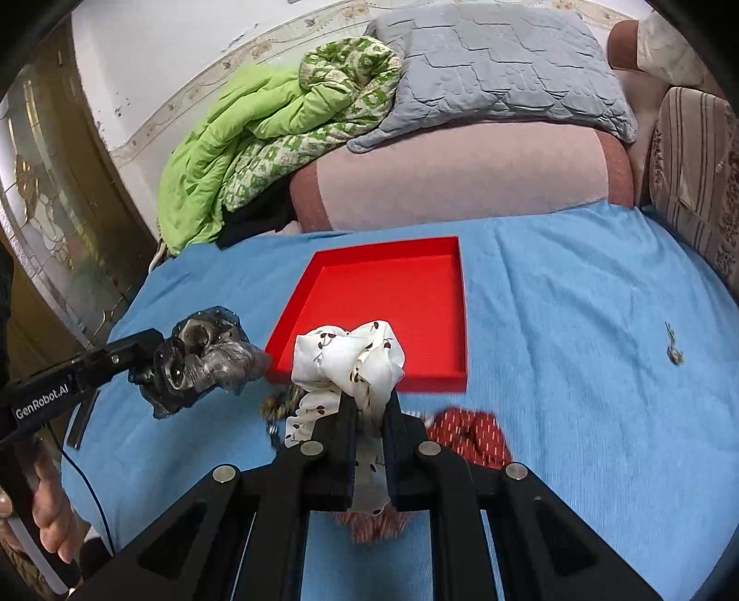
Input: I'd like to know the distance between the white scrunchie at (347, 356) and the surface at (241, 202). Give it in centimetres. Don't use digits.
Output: sixty-six centimetres
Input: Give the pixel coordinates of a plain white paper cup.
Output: not found
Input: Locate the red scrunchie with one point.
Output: (467, 439)
